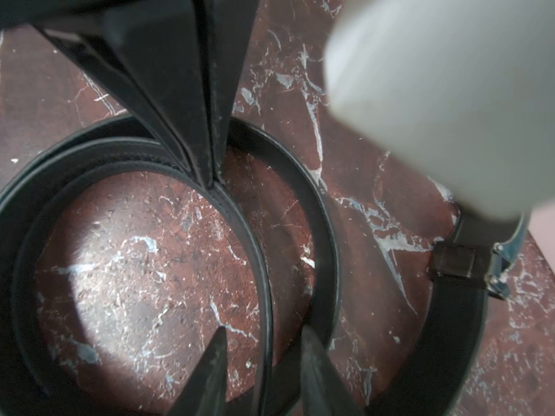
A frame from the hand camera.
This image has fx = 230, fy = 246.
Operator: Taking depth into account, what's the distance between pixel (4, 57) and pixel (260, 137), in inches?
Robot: 6.7 in
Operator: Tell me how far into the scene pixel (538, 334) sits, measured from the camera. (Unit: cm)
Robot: 19.1 cm
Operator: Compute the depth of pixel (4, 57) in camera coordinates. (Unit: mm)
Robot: 136 mm
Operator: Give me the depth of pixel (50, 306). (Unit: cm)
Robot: 12.5 cm
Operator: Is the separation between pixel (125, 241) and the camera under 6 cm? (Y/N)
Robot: N
